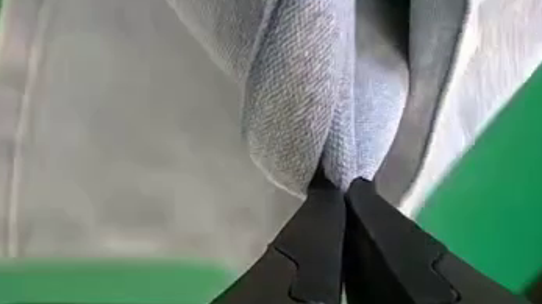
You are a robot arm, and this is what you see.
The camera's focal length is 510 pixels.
<question>Range to the surface at column 55, row 134? Roughly is fine.</question>
<answer>230 mm</answer>
<question>Please give distance of the surface at column 74, row 5 from the surface at column 180, row 164. Roughly is fine.</question>
<answer>88 mm</answer>
<question>how far the surface at column 91, row 286 from the surface at column 117, row 123
Roughly is fine.</question>
<answer>100 mm</answer>
<question>What's the depth to the surface at column 358, row 303? Roughly is fine.</question>
<answer>88 mm</answer>
<question>Need the farther of the surface at column 91, row 286 and the surface at column 117, row 123 from the camera.</question>
<answer>the surface at column 91, row 286</answer>
<question>depth from camera for the surface at column 85, row 201
Roughly is fine.</question>
<answer>249 mm</answer>
<question>For the surface at column 74, row 5 and the surface at column 180, row 164, whose distance to the camera is larger?</question>
<answer>the surface at column 180, row 164</answer>
<question>Between the surface at column 358, row 303 and the surface at column 55, row 134, how far is it? Roughly is fine.</question>
<answer>184 mm</answer>
